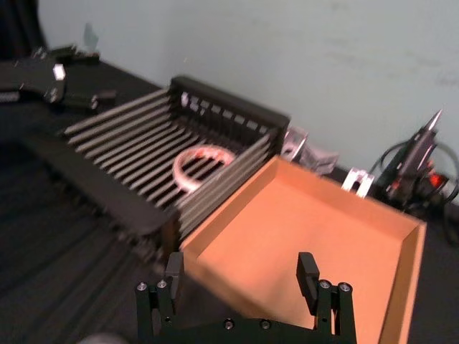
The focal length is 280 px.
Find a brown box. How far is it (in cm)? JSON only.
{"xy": [287, 211], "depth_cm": 37.5}
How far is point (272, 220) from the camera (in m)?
0.361
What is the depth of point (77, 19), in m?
0.732
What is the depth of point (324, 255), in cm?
32.6
